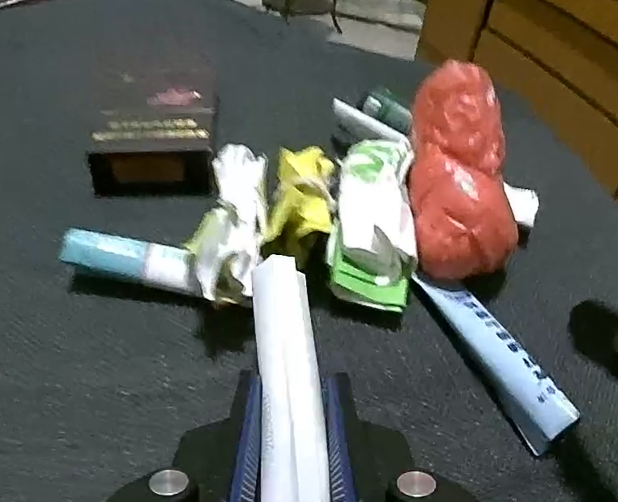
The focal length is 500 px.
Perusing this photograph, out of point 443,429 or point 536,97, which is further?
point 536,97

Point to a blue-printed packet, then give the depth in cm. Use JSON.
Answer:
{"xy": [506, 367], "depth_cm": 15.8}

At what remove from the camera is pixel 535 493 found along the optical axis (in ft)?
0.445

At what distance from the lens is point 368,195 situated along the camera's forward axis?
18.8 cm

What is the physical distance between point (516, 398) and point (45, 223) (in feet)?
0.636

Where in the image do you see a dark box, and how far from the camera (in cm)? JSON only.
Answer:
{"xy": [154, 133], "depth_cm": 20.6}

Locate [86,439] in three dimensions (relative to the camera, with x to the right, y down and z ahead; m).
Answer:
(-0.066, 0.056, 0.131)

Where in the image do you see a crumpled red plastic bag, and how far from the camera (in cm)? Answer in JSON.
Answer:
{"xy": [458, 181], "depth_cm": 18.8}

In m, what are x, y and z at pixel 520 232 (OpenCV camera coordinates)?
(0.101, -0.009, 0.225)

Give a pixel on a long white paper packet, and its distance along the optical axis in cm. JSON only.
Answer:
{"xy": [291, 392], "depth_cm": 11.5}

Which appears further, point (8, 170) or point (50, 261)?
point (8, 170)

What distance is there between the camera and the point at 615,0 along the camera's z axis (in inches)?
36.53

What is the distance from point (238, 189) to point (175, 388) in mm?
82

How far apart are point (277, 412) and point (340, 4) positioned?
217.8cm

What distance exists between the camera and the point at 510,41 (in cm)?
134.2

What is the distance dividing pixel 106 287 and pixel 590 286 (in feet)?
0.684

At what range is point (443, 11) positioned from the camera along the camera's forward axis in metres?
1.564

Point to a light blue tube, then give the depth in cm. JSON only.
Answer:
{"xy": [125, 258], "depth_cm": 16.6}

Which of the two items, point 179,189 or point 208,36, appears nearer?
point 179,189

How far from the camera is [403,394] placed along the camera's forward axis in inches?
6.21

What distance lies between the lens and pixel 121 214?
0.651 feet

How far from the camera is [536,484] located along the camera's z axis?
138 millimetres
